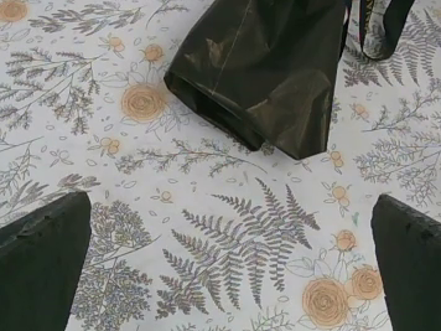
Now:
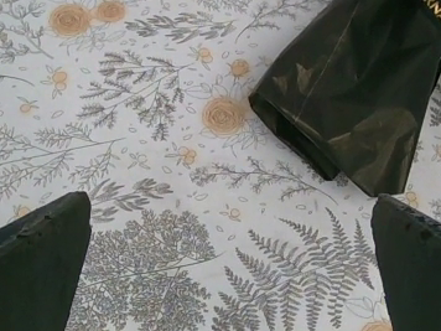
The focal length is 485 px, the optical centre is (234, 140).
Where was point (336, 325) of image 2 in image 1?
[280, 288]
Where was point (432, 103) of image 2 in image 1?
[344, 65]
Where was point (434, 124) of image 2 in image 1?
[348, 85]
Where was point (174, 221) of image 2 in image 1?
[105, 212]
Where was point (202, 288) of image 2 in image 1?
[142, 274]
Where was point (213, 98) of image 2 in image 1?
[130, 86]
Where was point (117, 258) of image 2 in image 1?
hidden
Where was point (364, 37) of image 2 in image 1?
[270, 7]
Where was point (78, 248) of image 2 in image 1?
on the gripper
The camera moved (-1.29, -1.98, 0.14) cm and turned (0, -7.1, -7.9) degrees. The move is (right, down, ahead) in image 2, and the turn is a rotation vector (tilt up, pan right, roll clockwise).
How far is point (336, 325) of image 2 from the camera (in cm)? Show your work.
In image 1: (280, 288)
Lens distortion: small
With the camera's turn undone = (280, 288) rotated by (0, 7.1, 7.9) degrees = (320, 300)
Shift in y = 300 - 325 = -25 px
Pixels from centre = 300 - 140 = 160 px
Depth = (focal length × move down - pixels from centre × move ahead) / shift = (485 × (-1.98) - 160 × 0.14) / (-25) = (-960.3 - 22.4) / (-25) = -982.7 / (-25) = 39.3 cm
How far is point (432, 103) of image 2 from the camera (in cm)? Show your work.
In image 1: (344, 65)
Lens distortion: small
With the camera's turn undone = (344, 65) rotated by (0, 7.1, 7.9) degrees = (419, 83)
Shift in y = 83 - 103 = -20 px
Pixels from centre = 83 - 140 = -57 px
Depth = (focal length × move down - pixels from centre × move ahead) / shift = (485 × (-1.98) - (-57) × 0.14) / (-20) = (-960.3 - (-7.98)) / (-20) = -952.32 / (-20) = 47.6 cm
